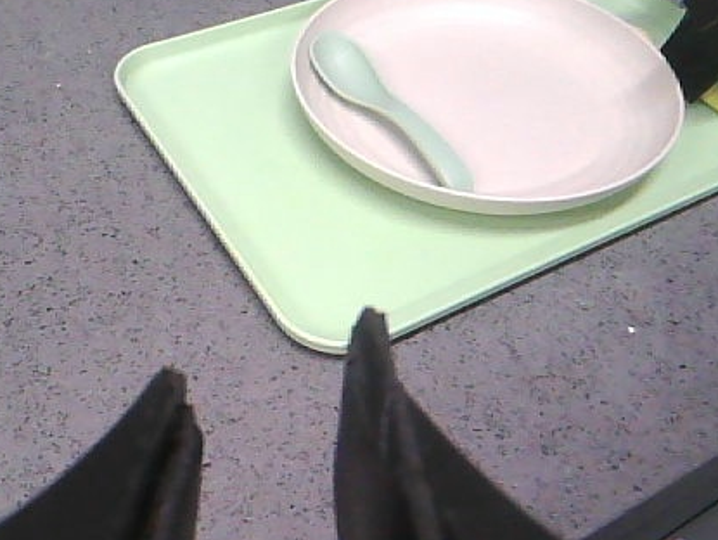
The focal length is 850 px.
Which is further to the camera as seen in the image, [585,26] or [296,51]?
[585,26]

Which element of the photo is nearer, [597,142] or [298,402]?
[298,402]

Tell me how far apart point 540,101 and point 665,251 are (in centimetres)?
12.9

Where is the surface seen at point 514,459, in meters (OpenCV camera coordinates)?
(0.064, 0.078, 0.364)

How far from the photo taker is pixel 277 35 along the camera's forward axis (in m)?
0.563

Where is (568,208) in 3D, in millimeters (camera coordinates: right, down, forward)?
(107, -32, 446)

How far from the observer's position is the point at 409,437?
0.100 m

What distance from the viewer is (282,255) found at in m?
0.429

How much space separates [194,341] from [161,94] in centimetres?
19.1

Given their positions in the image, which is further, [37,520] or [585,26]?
[585,26]

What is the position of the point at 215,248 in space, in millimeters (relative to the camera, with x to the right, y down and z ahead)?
(-74, -11, 430)

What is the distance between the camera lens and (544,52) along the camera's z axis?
0.565 m

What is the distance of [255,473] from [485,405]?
0.105 meters

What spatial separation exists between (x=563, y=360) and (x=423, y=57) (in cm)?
24.1

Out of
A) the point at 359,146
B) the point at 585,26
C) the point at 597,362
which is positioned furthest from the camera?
the point at 585,26

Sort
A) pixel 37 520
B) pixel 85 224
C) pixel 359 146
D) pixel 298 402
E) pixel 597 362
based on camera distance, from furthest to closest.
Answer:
1. pixel 359 146
2. pixel 85 224
3. pixel 597 362
4. pixel 298 402
5. pixel 37 520

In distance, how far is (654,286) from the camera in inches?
17.16

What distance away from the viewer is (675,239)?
46.0cm

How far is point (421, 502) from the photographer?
0.288ft

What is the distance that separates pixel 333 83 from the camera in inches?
20.06

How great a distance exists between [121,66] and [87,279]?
0.162 meters

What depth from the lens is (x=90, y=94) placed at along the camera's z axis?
51.0 cm

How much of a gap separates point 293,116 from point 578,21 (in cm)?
20.4
